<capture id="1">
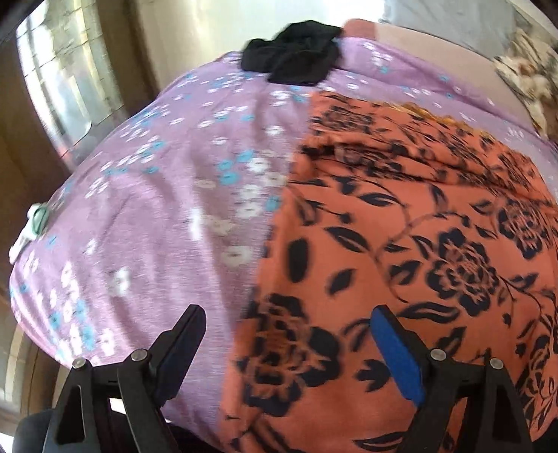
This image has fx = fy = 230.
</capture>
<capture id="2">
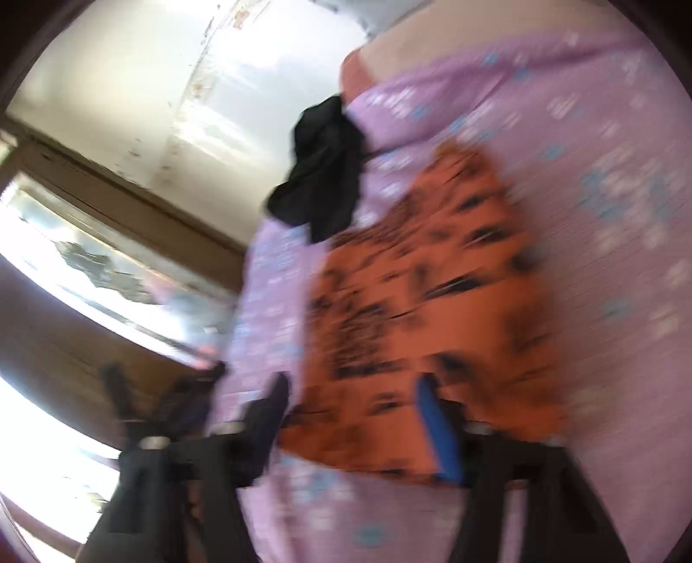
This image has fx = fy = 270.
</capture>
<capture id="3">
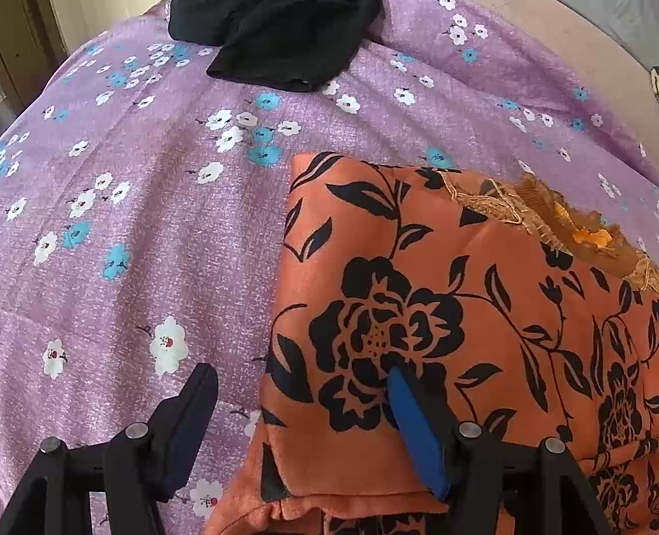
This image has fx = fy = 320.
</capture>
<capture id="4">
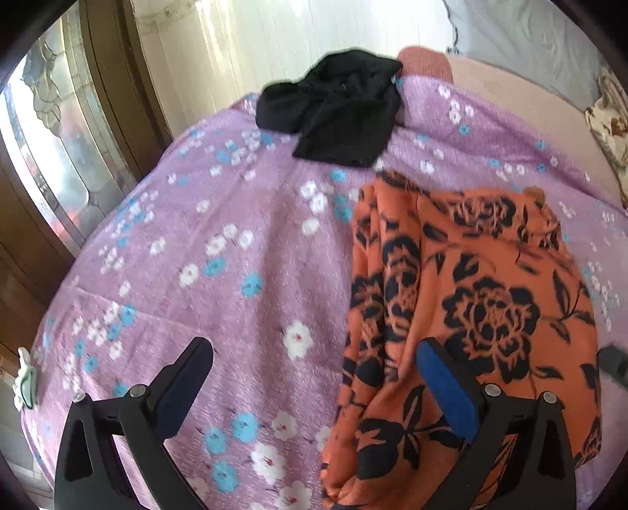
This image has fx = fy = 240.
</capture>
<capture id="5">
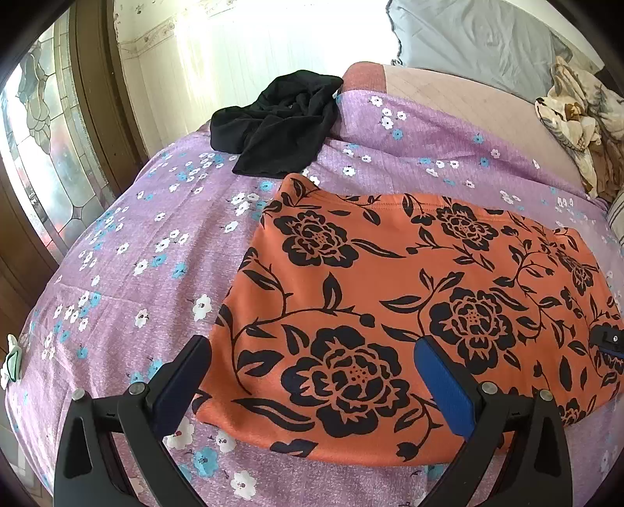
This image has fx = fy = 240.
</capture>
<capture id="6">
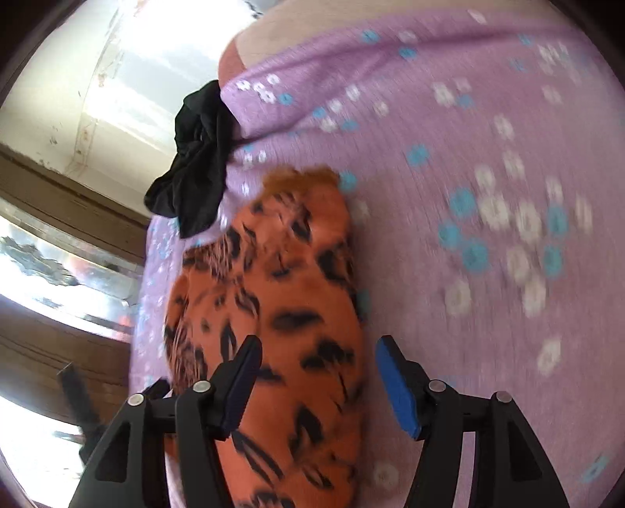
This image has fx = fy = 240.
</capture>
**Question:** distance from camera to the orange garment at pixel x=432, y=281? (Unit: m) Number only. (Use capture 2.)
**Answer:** 0.180

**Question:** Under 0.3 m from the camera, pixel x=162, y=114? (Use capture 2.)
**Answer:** No.

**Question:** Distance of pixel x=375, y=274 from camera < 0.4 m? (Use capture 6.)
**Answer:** Yes.

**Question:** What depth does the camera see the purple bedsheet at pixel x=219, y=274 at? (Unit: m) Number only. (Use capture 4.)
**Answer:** 0.213

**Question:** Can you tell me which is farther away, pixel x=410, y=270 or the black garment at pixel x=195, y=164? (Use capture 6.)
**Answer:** black garment at pixel x=195, y=164

